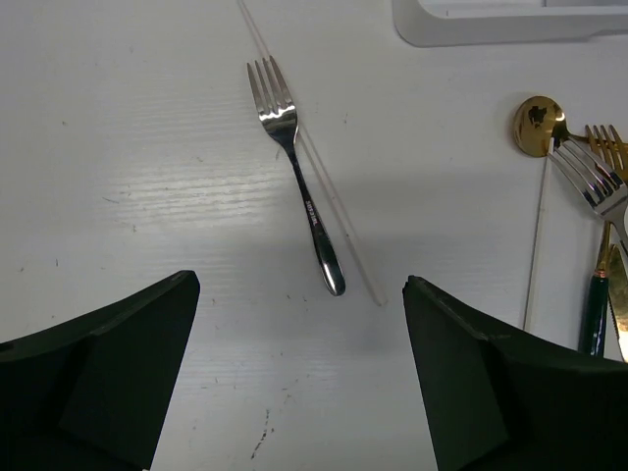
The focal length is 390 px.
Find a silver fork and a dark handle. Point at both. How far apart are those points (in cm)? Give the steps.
Silver fork: at (273, 100), depth ≈ 25.5 cm
Dark handle: at (330, 267), depth ≈ 26.7 cm
Difference in the image plane ≈ 11.8 cm
Depth difference = 26.7 − 25.5 = 1.2 cm
Total distance = √(difference in the image plane² + depth difference²) = √(11.8² + 1.2²) = 11.9 cm
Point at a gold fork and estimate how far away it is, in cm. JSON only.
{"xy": [594, 319], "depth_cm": 28.0}
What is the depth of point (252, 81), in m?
0.253
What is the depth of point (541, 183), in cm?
27.5
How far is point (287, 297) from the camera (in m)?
0.270
